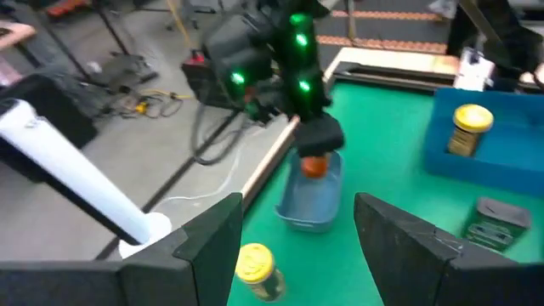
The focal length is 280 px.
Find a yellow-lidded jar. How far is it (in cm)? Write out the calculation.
Location: (257, 272)
Endpoints: (248, 284), (273, 260)
Size in the image = sqrt((273 - 248)^2 + (284 - 260)^2) = 35 px
Physical size: about 4.2 cm
Depth = focal length * physical size / size in the image = 280 * 4.2 / 35 = 33.6 cm
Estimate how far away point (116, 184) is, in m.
1.93
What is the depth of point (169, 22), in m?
3.94
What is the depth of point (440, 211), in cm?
45.9
